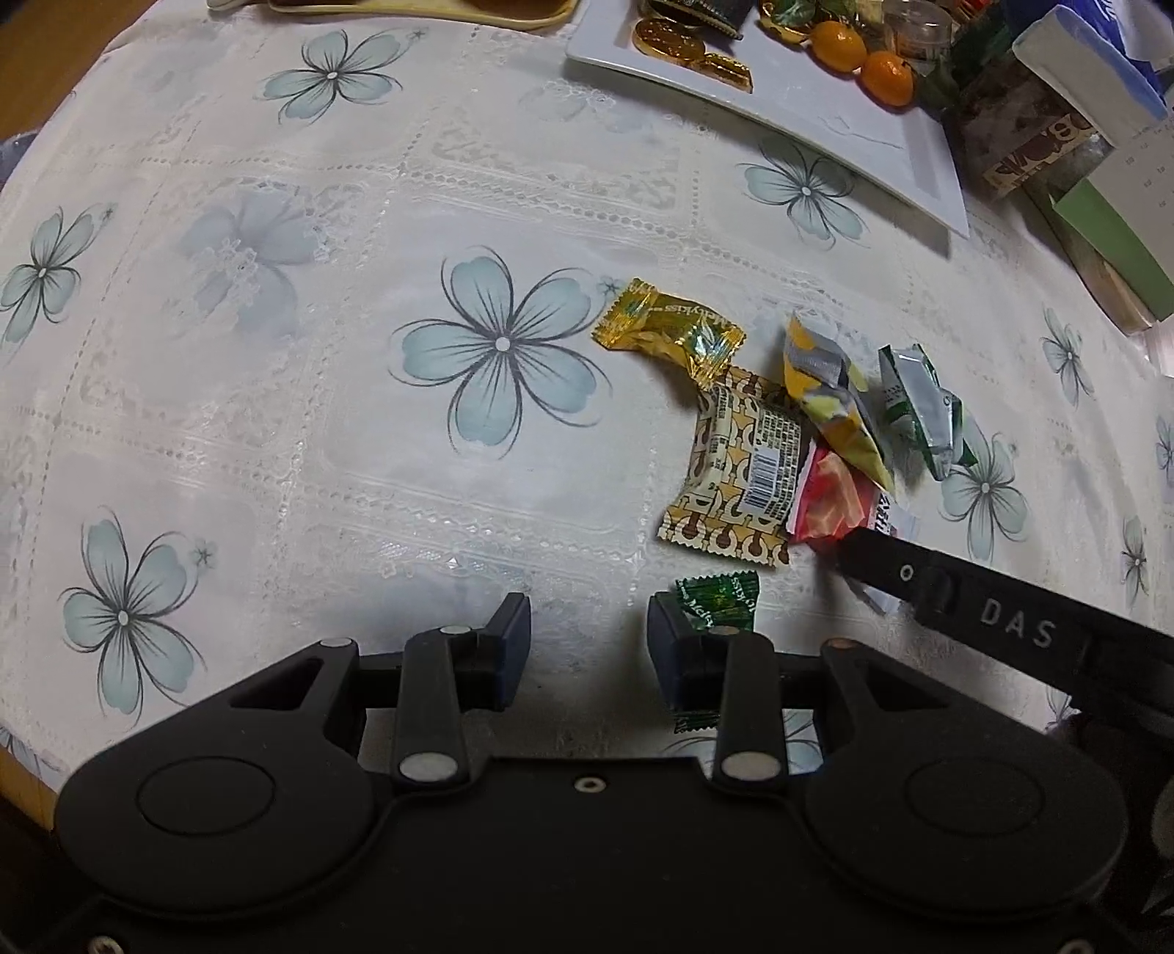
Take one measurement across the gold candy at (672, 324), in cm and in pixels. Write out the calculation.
Physical size ≈ 2.5 cm
Opposite edges: (658, 359), (684, 299)
Apparent size = √((684 - 658)² + (359 - 299)²) = 65 px
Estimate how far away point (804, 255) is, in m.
0.234
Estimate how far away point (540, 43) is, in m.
0.221
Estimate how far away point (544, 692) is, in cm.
18.0
